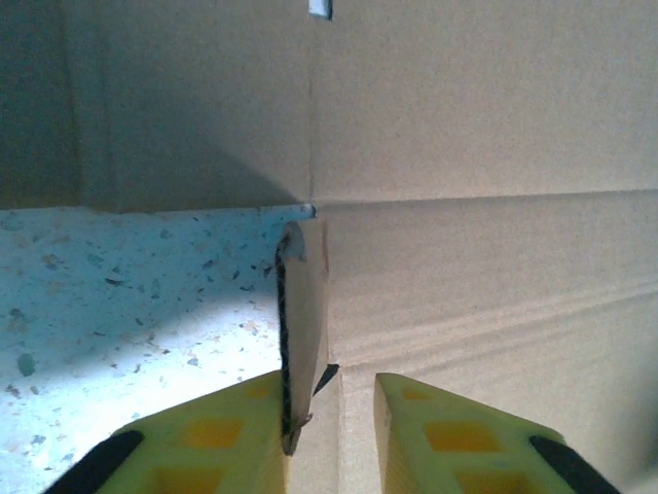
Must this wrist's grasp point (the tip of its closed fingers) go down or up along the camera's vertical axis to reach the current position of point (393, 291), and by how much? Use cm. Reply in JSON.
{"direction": "up", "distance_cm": 1.9}

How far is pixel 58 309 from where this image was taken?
94 mm

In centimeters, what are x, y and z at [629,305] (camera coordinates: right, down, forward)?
(15.4, 3.0, 20.2)

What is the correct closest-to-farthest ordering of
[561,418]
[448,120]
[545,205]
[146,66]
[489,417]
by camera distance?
[489,417] → [146,66] → [448,120] → [545,205] → [561,418]

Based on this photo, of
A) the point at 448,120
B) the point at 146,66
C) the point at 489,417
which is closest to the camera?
the point at 489,417

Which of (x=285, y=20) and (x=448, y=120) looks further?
(x=448, y=120)

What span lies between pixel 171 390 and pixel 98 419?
0.72 inches

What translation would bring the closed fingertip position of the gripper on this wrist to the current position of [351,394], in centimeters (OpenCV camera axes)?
(0.6, 1.6, 4.2)

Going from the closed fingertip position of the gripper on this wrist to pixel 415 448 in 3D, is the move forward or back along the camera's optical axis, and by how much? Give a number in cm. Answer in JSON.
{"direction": "back", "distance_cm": 3.3}

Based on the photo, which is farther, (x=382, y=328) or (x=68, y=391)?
(x=382, y=328)

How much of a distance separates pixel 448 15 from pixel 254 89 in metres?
0.07

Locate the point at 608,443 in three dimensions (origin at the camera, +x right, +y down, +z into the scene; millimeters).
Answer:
(153, 108, 218)

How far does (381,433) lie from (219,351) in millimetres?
51

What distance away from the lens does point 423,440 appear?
0.06 m

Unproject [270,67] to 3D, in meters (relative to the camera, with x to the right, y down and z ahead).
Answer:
(-0.015, -0.047, 0.105)

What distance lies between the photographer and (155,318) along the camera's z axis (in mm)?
104

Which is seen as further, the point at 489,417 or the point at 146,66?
the point at 146,66

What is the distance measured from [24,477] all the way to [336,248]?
0.322 feet

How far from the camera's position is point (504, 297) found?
0.16 metres

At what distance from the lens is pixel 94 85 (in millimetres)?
89

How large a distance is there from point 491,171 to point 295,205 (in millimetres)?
77

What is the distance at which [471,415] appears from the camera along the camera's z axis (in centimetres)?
6.9

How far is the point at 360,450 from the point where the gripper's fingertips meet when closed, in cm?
6.2

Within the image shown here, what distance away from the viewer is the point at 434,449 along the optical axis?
0.06m

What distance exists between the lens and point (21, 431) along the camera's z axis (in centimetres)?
9.5

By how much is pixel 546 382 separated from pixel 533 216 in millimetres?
80

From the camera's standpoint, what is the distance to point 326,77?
112mm
